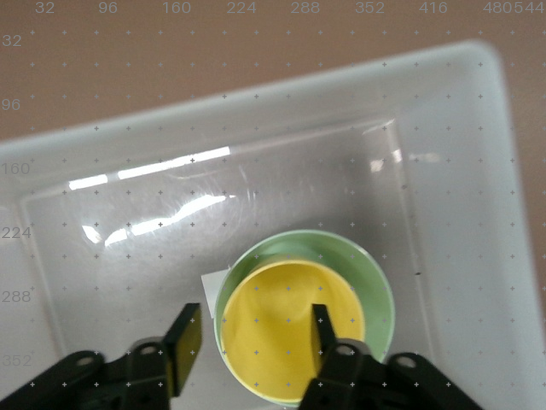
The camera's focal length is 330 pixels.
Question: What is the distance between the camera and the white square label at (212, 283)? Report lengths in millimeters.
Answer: 259 millimeters

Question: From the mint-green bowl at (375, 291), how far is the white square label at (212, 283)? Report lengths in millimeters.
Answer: 123 millimeters

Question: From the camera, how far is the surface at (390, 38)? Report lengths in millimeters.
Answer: 257 millimeters

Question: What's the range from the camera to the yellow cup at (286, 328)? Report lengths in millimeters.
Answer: 242 millimeters

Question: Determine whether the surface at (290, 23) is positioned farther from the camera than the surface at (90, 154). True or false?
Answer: true

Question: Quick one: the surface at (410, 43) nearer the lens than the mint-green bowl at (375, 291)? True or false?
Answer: false

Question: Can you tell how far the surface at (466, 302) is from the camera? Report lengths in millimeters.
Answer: 229 millimeters

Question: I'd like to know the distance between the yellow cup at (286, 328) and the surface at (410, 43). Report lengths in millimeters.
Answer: 239 millimeters

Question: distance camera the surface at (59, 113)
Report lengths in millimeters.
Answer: 245 millimeters

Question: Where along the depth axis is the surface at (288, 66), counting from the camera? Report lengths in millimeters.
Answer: 254 millimeters

